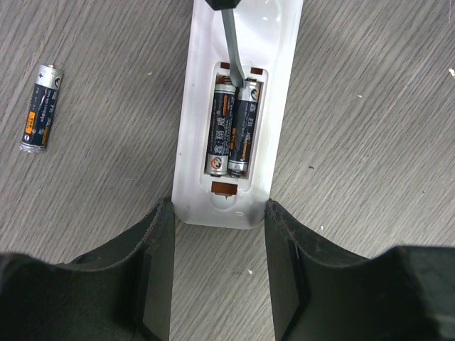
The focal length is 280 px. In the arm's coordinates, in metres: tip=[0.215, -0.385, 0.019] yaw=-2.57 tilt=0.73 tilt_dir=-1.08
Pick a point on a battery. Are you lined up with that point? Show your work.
Battery: pixel (35, 136)
Going straight down, the gripper lands at: (221, 206)
Offset right in the image ≈ -0.089 m
Offset up in the image ≈ 0.037 m
Image right, in the arm's axes = (cos(yaw), sin(yaw)) = (cos(-2.57), sin(-2.57)) = (-0.841, -0.541)
Image up, in the arm's axes = (-sin(yaw), cos(yaw)) = (0.541, -0.841)
Move = offset right * image right + offset up * image up = -0.089 * (-0.841, -0.541) + 0.037 * (0.541, -0.841) = (0.095, 0.017) m
Target = tip + move = (0.215, -0.385) + (0.095, 0.017) = (0.310, -0.368) m
Length of the move = sqrt(0.095^2 + 0.017^2) = 0.097 m
Lined up (within 0.02 m)? 0.097 >= 0.02, so no
